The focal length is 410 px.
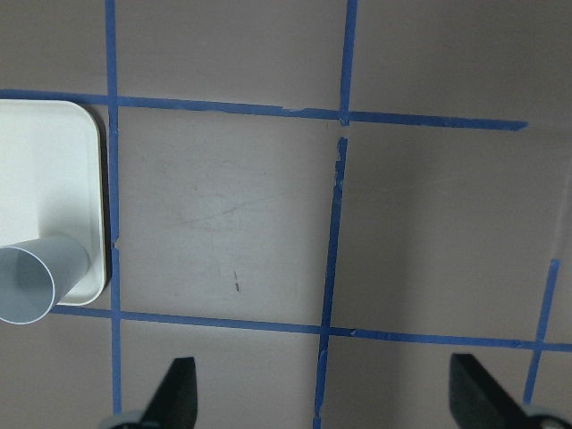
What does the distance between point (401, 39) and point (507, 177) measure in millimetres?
178

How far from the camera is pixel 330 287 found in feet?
1.514

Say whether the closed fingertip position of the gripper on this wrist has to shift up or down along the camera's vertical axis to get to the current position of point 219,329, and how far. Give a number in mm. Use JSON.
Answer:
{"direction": "down", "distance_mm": 75}

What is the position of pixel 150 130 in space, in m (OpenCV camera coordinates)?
(-0.146, -0.088, 0.433)

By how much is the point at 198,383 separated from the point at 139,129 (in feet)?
0.988

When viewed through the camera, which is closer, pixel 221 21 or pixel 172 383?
pixel 172 383

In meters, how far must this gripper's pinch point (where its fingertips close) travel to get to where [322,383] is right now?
0.356

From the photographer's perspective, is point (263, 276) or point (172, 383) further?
point (263, 276)

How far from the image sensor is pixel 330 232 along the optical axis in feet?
1.473

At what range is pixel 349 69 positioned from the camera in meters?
0.414

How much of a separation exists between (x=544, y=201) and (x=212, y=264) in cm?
36.2

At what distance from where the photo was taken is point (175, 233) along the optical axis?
1.495ft

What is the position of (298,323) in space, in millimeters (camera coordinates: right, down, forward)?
(9, 126, 472)

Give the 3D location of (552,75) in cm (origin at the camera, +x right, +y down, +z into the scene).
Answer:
(26.1, -13.7, 40.8)

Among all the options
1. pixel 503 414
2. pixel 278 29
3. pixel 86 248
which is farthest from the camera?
pixel 86 248

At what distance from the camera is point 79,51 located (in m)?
0.419

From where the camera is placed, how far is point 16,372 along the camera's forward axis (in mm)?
498

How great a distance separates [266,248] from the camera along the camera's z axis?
1.492 ft

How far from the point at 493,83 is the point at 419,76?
7.4 cm

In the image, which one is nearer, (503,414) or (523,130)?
(503,414)

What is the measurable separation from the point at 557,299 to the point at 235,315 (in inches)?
14.13

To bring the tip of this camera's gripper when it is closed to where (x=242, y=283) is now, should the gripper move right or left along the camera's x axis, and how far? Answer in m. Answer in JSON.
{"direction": "left", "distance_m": 0.065}

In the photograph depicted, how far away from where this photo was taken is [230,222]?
17.74 inches

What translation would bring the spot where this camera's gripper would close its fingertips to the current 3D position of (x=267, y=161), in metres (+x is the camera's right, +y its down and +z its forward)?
(-0.035, -0.114, 0.275)

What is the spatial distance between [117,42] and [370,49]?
254mm

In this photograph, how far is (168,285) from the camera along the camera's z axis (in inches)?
18.44

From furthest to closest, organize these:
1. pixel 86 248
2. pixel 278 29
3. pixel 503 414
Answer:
pixel 86 248 > pixel 278 29 > pixel 503 414
